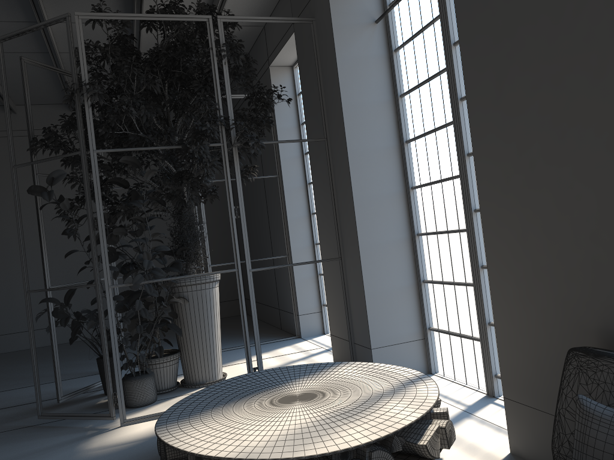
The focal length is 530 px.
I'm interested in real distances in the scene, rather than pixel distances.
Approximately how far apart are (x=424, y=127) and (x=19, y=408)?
15.5 feet

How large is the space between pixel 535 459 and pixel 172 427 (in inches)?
77.2

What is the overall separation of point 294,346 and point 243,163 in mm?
3938

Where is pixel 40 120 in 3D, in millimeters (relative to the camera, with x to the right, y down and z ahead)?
(-4806, -1973, 9589)

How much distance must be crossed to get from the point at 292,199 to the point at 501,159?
15.4 feet

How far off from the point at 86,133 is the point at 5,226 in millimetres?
5254

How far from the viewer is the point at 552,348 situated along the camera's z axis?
8.54 ft

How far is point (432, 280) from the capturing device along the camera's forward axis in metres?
4.64

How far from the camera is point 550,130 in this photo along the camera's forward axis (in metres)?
2.47

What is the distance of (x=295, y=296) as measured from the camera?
732 centimetres

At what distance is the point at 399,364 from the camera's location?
470 cm

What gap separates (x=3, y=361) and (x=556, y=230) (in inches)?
336

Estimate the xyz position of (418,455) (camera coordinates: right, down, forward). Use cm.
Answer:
(58, 117, 275)

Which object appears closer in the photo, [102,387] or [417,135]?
[417,135]

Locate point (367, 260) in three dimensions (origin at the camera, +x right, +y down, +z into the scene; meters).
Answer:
(0.53, 0.27, 4.66)

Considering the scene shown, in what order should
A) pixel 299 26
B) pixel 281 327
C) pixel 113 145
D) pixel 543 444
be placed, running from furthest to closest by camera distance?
pixel 281 327 > pixel 299 26 > pixel 113 145 > pixel 543 444

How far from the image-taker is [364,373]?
364 centimetres

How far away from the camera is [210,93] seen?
16.9 ft

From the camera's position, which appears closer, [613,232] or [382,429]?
[613,232]

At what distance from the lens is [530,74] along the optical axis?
8.35 feet

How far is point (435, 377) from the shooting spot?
463cm

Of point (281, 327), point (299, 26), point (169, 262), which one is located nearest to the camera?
point (299, 26)

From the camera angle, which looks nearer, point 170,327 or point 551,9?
point 551,9
